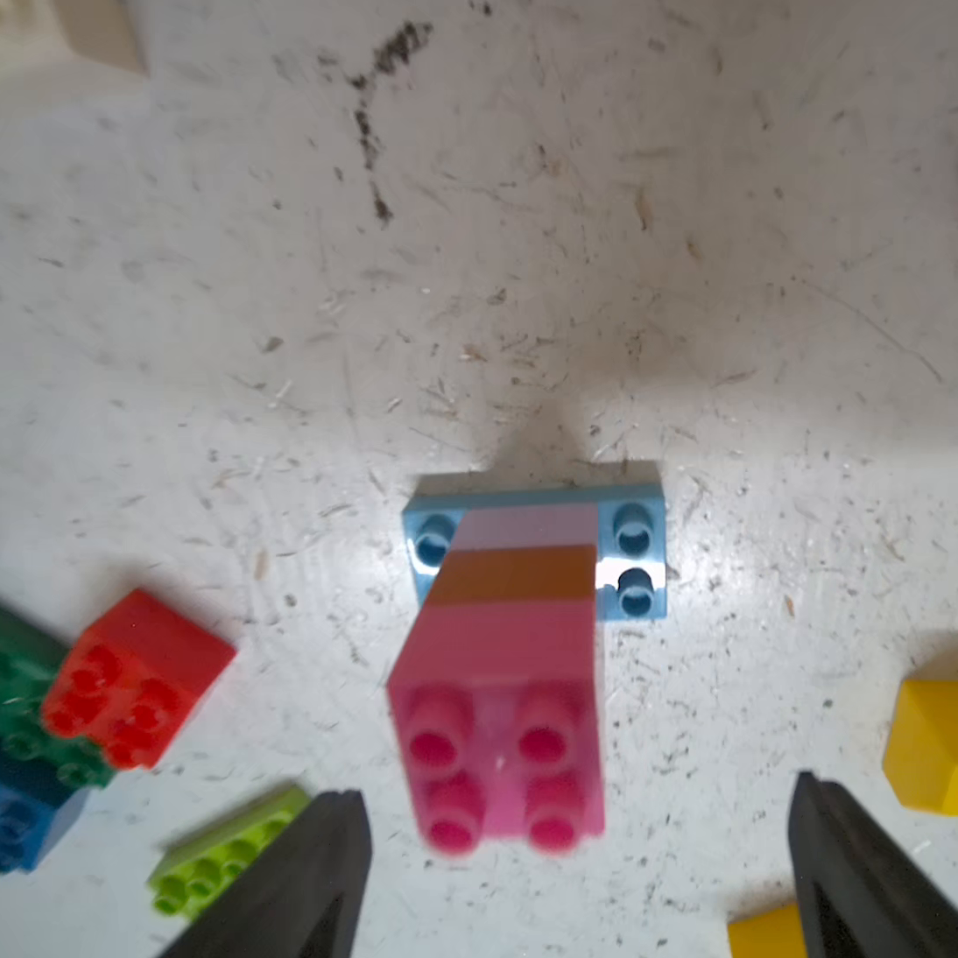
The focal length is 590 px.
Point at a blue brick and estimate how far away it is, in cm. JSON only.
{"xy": [4, 807], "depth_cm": 16.8}
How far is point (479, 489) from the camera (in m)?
0.151
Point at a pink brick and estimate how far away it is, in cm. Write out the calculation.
Pixel: (495, 672)
Endpoints: (396, 730), (600, 726)
Apparent size = √((600 − 396)² + (730 − 726)²) = 204 px
Physical size ≈ 3.0 cm
Distance from the camera = focal length × physical size / apparent size = 590 × 3.0 / 204 = 8.7 cm
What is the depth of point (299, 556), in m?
0.158
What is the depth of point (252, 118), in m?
0.124
